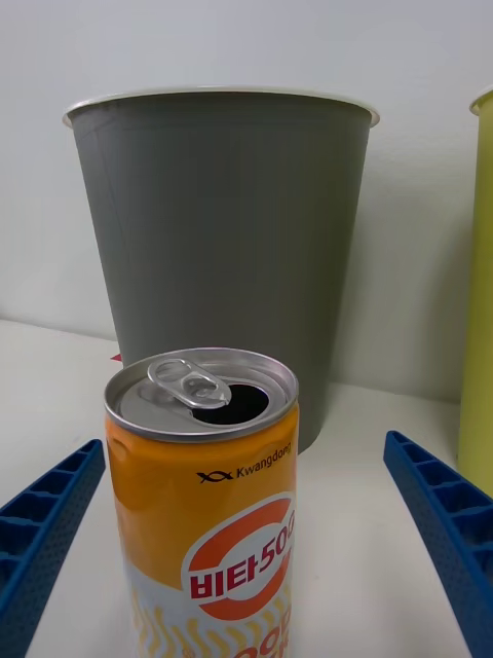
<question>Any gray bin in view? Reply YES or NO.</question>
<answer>YES</answer>
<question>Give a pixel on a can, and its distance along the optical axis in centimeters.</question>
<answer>x=204, y=505, 9.1 centimeters</answer>
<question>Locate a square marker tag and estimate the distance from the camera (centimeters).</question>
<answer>square marker tag not visible</answer>
